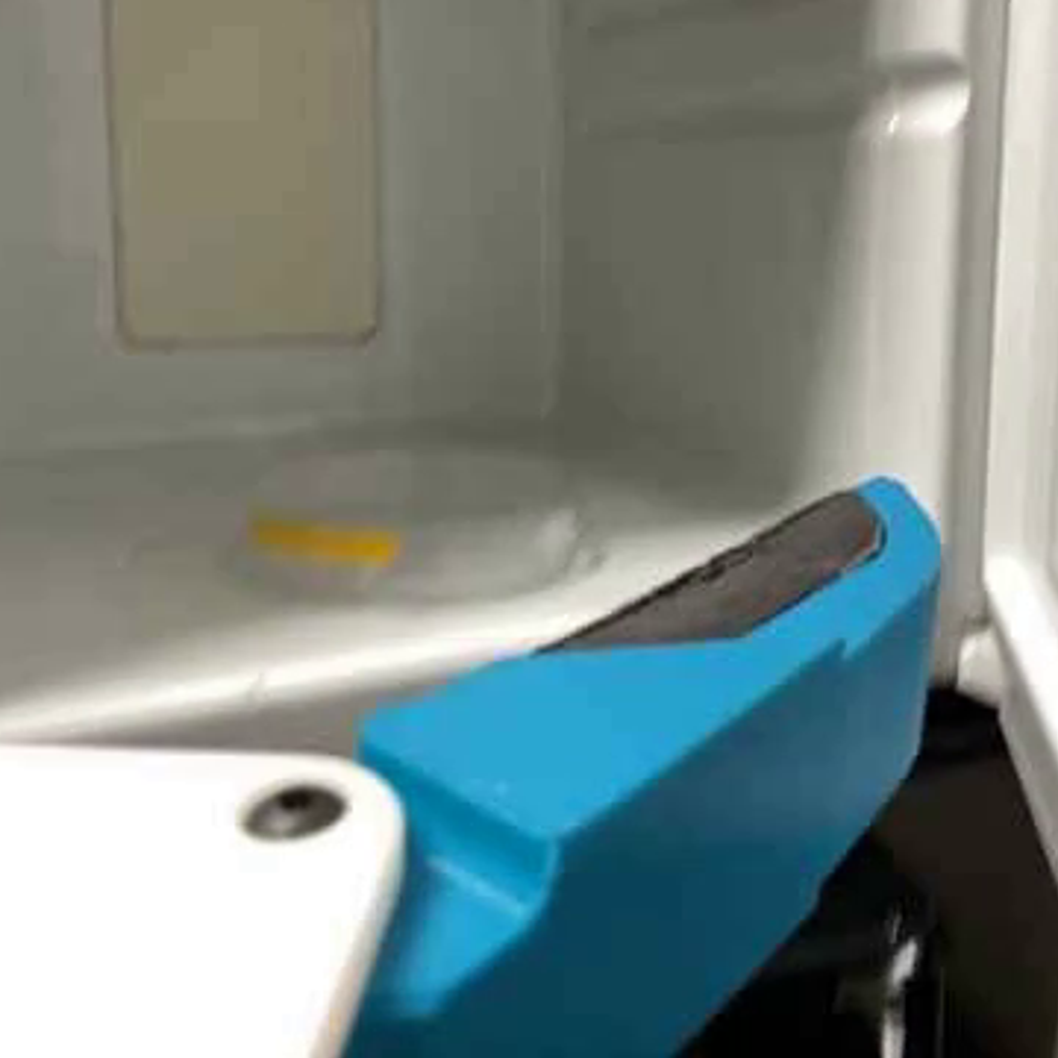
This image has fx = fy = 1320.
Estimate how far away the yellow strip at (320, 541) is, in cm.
33.4
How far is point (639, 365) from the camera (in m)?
0.511
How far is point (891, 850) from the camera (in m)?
0.363
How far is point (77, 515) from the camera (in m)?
0.399
